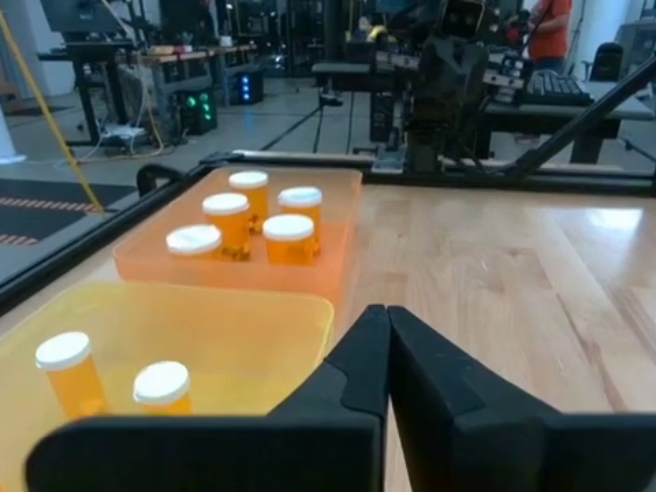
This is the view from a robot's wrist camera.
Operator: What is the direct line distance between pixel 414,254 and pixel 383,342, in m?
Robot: 0.412 m
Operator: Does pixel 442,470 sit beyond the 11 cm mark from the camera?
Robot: No
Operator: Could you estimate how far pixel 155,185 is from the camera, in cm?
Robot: 70.1 cm
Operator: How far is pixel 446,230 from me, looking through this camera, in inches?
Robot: 21.4 in
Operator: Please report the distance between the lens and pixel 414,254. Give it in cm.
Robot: 48.7 cm
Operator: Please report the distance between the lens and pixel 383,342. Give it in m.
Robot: 0.084 m
